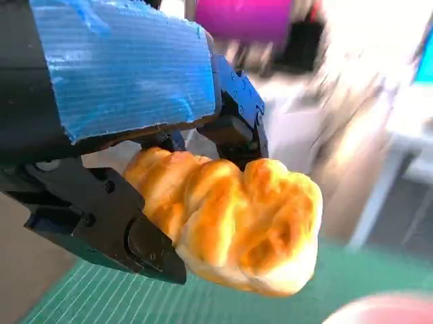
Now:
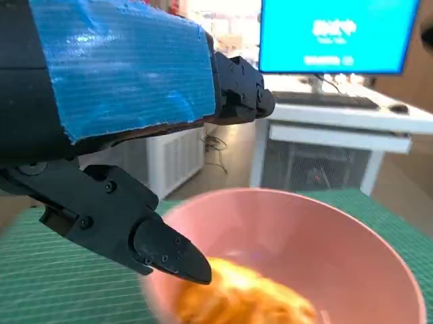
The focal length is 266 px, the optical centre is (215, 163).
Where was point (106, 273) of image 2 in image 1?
[196, 314]
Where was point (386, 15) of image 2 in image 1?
out of view
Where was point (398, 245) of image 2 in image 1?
out of view
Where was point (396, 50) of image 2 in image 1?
out of view
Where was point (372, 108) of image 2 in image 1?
out of view
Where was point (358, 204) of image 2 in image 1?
out of view
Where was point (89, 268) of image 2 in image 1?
[180, 299]
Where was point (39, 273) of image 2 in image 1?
[131, 285]
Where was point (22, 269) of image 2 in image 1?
[118, 274]
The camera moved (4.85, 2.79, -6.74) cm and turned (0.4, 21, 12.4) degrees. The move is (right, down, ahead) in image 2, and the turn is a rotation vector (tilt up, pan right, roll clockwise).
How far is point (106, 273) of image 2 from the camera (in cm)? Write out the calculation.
In image 1: (196, 314)
Lens distortion: small
Without the rotation = (196, 314) rotated by (-0.4, -21, -12.4) degrees = (129, 340)
Parallax in y = 340 - 273 = 67 px
Pixels from centre = 340 - 163 = 177 px
Depth = (focal length * move down - pixels from centre * move ahead) / parallax = (266 * 2.79 - 177 * (-6.74)) / 67 = (742.14 - (-1192.98)) / 67 = 1935.12 / 67 = 28.9 cm
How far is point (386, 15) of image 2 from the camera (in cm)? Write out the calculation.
In image 1: out of view, so can't triangulate
Estimated depth ~ 99.2 cm
